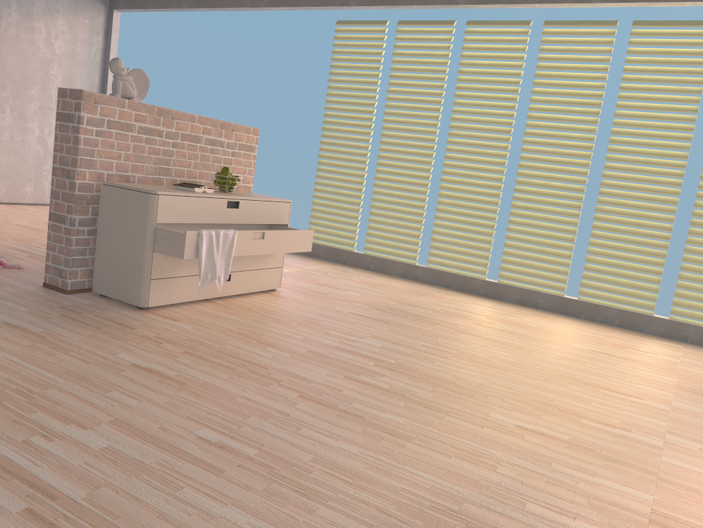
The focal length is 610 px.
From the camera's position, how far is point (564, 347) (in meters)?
3.64

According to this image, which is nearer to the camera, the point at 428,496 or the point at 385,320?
the point at 428,496

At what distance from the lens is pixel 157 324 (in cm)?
289

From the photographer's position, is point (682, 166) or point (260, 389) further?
point (682, 166)

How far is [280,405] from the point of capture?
2136mm

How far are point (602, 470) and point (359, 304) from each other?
2.22m

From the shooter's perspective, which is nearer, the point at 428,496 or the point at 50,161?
the point at 428,496

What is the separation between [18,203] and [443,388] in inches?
231

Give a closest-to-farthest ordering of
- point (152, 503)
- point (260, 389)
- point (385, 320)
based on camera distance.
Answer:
point (152, 503) → point (260, 389) → point (385, 320)

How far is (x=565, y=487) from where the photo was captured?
5.99ft

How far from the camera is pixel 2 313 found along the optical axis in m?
2.73

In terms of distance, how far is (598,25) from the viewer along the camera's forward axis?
4.52m

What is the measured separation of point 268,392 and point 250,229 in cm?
184

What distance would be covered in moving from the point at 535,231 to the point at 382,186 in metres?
1.41

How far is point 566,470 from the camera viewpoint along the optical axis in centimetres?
194

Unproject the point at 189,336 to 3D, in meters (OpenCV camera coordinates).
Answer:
(-0.74, 0.33, 2.78)

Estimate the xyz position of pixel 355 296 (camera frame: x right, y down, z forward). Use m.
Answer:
(0.03, 0.23, 4.27)

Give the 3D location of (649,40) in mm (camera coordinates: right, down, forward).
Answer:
(2147, -1608, 4381)

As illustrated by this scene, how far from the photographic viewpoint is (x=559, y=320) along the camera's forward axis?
4.47 metres

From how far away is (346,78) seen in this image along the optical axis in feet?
18.5

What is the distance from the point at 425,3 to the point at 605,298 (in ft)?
9.33

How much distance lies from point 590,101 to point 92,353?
154 inches

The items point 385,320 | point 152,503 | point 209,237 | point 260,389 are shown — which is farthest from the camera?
point 385,320
